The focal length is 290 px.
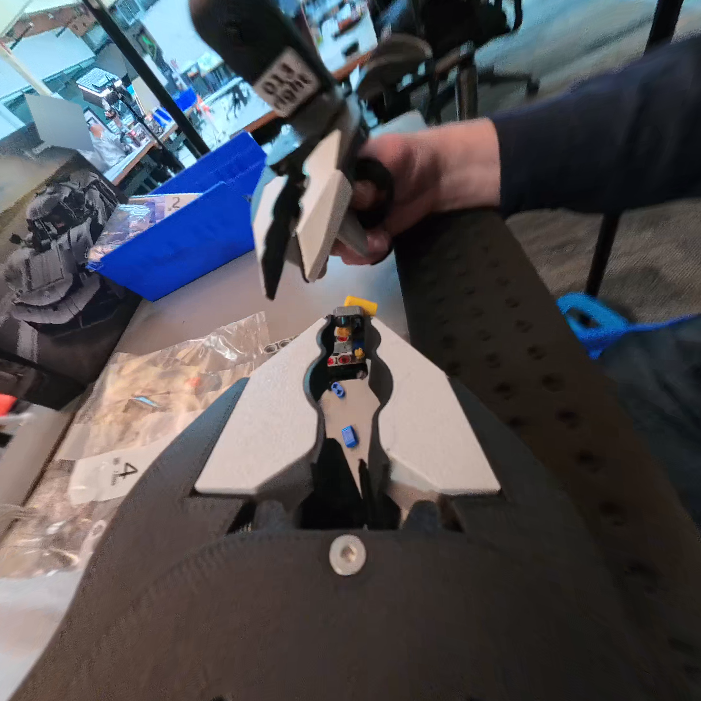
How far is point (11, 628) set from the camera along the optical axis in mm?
139

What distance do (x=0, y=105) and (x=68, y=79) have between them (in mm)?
1087

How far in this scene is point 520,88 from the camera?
1.792m

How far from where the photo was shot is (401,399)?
8.6 cm

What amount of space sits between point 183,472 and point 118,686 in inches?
1.33

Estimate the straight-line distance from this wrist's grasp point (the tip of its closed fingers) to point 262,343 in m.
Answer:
0.188

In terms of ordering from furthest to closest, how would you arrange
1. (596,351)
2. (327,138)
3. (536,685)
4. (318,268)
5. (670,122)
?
(596,351) > (670,122) > (327,138) > (318,268) > (536,685)

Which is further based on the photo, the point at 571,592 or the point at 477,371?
the point at 477,371

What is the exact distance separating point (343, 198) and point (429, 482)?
0.153 metres

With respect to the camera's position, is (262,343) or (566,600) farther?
(262,343)

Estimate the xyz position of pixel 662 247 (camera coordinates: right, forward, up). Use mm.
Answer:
(979, 923, 322)

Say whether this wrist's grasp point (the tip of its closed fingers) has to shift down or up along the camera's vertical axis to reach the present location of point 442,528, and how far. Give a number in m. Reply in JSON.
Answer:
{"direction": "down", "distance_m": 0.053}

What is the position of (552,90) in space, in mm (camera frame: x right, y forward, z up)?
(1129, 1640, 1448)

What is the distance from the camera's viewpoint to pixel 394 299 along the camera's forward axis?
0.280 meters

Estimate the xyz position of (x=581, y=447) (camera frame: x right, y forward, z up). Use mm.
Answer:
(113, 144, -48)

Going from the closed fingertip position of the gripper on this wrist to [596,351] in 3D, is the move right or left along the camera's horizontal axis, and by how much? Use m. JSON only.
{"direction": "right", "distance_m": 0.412}

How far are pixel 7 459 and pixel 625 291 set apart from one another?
1482mm

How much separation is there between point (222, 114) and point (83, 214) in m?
5.632

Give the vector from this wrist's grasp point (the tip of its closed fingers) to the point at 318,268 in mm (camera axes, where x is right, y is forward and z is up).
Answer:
(-17, 5, 28)

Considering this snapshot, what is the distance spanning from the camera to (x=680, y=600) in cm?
10.8

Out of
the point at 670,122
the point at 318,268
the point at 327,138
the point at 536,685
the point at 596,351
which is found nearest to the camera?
the point at 536,685

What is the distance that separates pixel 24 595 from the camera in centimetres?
14.7

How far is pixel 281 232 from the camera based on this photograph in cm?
18.4

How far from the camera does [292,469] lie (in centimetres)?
6.7

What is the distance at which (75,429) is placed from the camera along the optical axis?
0.342m

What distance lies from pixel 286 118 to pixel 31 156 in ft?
1.717

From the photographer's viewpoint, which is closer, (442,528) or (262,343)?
(442,528)
